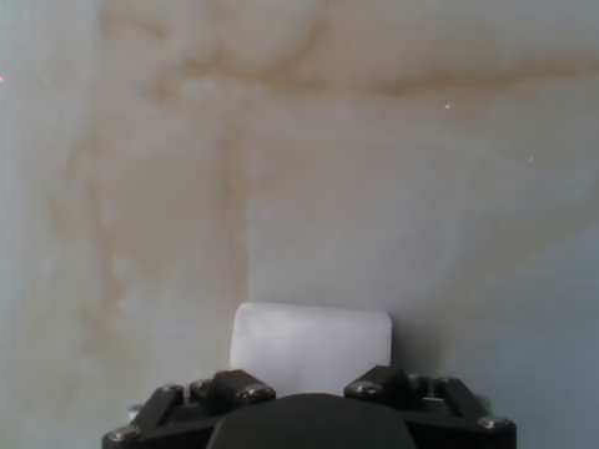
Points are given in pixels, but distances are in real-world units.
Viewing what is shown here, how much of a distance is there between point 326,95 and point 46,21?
138 millimetres

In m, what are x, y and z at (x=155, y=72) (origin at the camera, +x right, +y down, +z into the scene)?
(-0.069, -0.072, 0.271)

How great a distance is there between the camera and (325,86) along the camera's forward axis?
26.8cm

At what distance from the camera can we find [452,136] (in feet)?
0.872

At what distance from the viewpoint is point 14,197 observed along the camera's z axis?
0.898ft

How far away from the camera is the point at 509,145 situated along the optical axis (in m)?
0.264

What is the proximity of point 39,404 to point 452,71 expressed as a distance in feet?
0.824

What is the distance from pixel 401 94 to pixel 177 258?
0.132m

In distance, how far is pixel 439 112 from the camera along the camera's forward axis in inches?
10.47

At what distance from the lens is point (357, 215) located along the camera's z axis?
0.267 metres

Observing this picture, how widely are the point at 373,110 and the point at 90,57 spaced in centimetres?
13.7

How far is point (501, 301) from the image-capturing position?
0.866ft

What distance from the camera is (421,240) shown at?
0.266 meters

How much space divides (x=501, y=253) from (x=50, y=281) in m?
0.214

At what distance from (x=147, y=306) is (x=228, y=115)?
0.099 metres

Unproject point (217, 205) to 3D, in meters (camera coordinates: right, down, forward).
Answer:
(-0.039, -0.009, 0.270)

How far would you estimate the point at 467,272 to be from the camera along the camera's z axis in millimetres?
265

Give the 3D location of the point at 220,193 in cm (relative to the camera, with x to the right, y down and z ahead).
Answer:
(-3.8, -1.5, 27.0)
